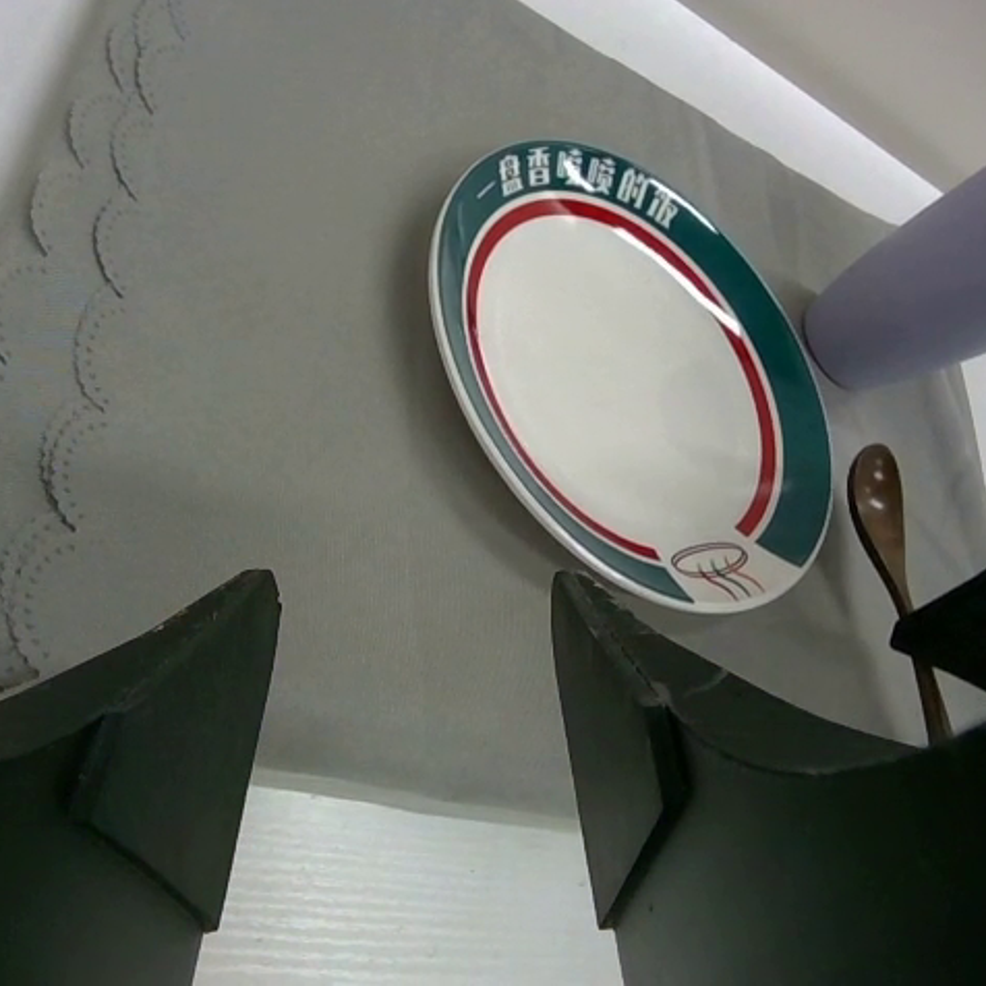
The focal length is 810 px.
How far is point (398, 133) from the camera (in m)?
0.31
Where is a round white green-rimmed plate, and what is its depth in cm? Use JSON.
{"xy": [628, 369], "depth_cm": 32.8}
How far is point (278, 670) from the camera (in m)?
0.21
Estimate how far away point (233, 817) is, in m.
0.12
